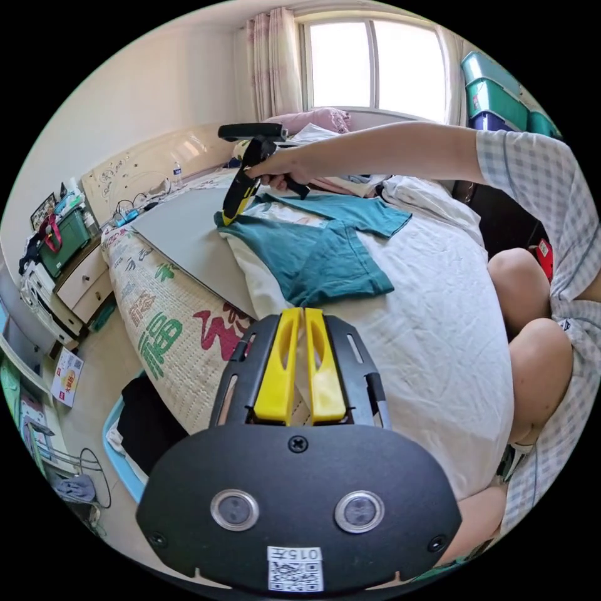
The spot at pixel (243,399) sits six centimetres from the camera.
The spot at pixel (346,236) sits twenty-seven centimetres from the camera.
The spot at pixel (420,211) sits thirty-eight centimetres from the camera.
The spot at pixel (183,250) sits thirty-one centimetres from the camera.
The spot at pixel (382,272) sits twenty-one centimetres from the camera.
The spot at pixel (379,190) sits forty-three centimetres from the camera.
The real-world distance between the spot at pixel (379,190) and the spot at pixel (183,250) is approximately fifty-four centimetres.
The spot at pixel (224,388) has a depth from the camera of seven centimetres.
